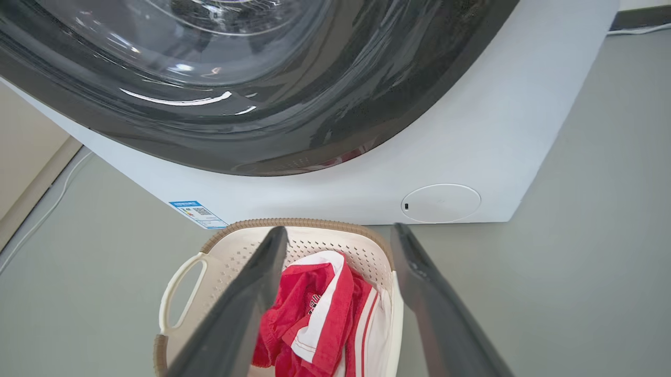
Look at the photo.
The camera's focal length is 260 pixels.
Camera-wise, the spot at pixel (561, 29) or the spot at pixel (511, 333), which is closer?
the spot at pixel (561, 29)
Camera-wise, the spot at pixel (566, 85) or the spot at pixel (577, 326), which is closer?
the spot at pixel (566, 85)
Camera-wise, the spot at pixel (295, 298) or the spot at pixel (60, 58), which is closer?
the spot at pixel (60, 58)
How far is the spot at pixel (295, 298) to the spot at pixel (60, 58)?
approximately 15.2 inches
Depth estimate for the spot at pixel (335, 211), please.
approximately 16.6 inches
